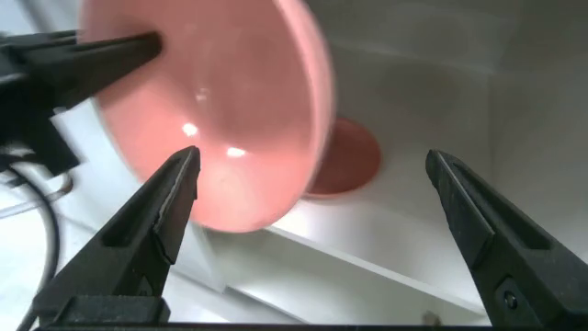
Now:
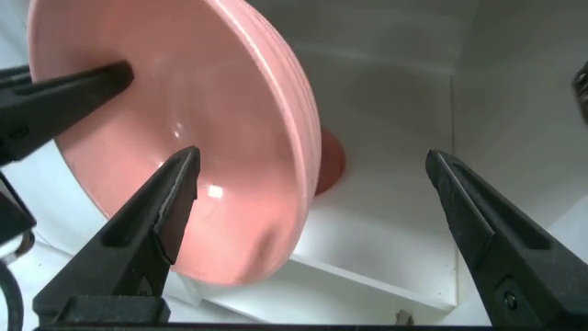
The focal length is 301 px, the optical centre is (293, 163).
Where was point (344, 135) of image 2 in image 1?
[378, 132]
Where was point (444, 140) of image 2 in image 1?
[481, 140]
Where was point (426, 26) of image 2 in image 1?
[466, 22]
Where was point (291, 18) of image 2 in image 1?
[326, 12]
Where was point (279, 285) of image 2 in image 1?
[303, 277]
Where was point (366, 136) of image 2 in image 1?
[400, 133]
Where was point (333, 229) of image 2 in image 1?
[367, 225]
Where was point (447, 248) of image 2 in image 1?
hidden
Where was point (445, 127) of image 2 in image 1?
[482, 127]
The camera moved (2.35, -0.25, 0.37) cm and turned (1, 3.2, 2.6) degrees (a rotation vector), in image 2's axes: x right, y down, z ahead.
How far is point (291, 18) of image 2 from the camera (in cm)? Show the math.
Same point in image 1: (326, 12)
Lens distortion: small
With the camera's turn undone = (326, 12) rotated by (-1, -3.2, -2.6) degrees = (302, 18)
Shift in x = 302 - 291 = 11 px
Pixels from centre = 302 - 293 = 9 px
Depth = (focal length · move right - pixels from centre · move ahead) / shift = (301 · 2.35 - 9 · 0.37) / 11 = (707.35 - 3.33) / 11 = 704.02 / 11 = 64.0 cm
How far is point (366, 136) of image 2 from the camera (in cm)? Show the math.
Same point in image 1: (400, 133)
Lens distortion: small
With the camera's turn undone = (400, 133) rotated by (-1, -3.2, -2.6) degrees = (380, 134)
Shift in x = 380 - 366 = 14 px
Pixels from centre = 380 - 293 = 87 px
Depth = (focal length · move right - pixels from centre · move ahead) / shift = (301 · 2.35 - 87 · 0.37) / 14 = (707.35 - 32.19) / 14 = 675.16 / 14 = 48.2 cm
